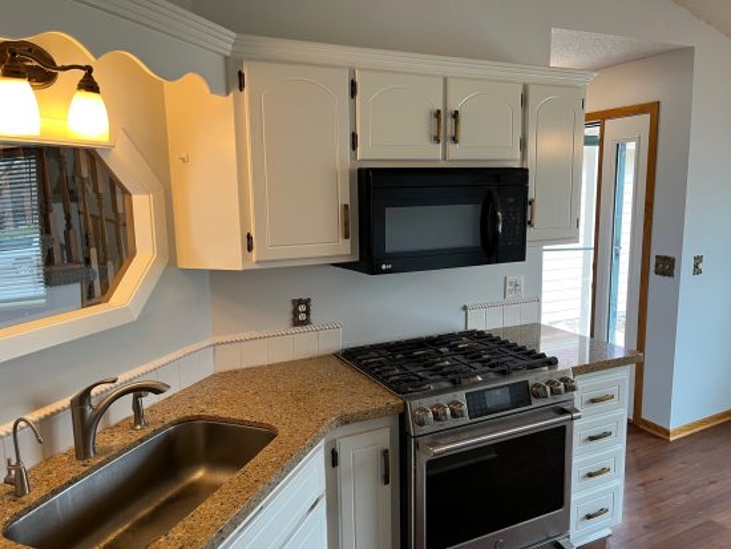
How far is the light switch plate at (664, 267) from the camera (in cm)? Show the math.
Endpoints: (664, 255), (664, 277)
Actual span ≈ 13.6 cm
Span in pixels = 277 − 255 = 22 px
Focal length ≈ 550 px
Distance from the camera = focal length × actual span / span in pixels = 550 × 13.6 / 22 = 340.0 cm
